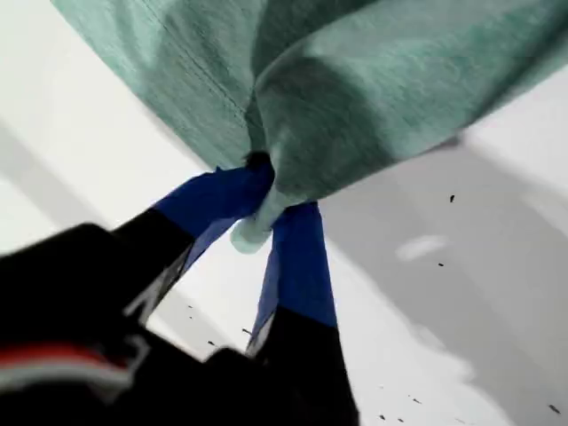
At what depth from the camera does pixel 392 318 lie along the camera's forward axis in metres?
0.181

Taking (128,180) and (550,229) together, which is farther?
(128,180)

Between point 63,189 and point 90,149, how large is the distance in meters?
0.035

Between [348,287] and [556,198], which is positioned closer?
[556,198]

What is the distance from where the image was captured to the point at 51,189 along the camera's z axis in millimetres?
215

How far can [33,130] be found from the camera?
19.4cm

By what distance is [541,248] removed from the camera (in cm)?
13.9

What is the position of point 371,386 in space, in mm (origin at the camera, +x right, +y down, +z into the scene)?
(45, 86, 217)

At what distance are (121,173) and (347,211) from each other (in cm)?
10.1

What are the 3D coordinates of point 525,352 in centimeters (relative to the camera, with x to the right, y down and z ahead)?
(9.3, 5.3, 16.7)

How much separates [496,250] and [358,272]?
5.0 centimetres

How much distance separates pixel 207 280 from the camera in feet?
0.689

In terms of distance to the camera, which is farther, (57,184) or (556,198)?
(57,184)

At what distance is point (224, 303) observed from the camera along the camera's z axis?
8.50 inches

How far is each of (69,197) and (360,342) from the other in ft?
0.508

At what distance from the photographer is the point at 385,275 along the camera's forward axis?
0.550 feet

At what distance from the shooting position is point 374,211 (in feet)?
0.498

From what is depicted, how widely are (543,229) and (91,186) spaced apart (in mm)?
182

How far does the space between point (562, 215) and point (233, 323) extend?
153mm

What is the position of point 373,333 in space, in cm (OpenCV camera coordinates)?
(4.0, 5.3, 19.1)

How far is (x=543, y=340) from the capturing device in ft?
0.527
